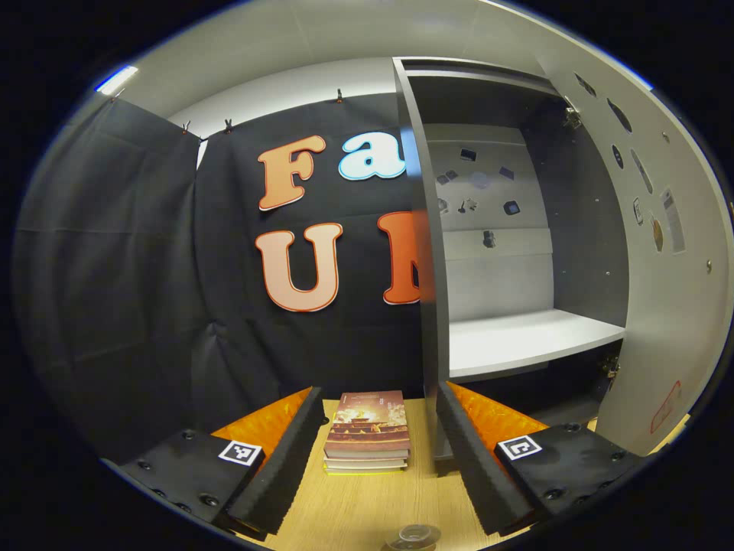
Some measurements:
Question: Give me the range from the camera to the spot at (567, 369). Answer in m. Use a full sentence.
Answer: Measured from the camera, the spot at (567, 369) is 0.414 m away.

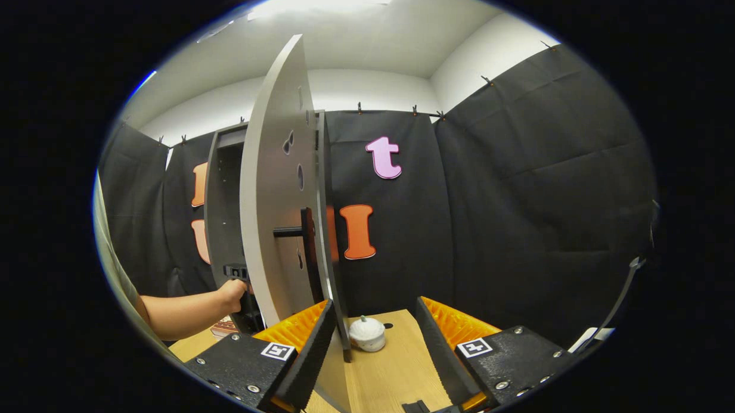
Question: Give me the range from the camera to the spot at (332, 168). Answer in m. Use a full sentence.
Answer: Measured from the camera, the spot at (332, 168) is 1.042 m away.

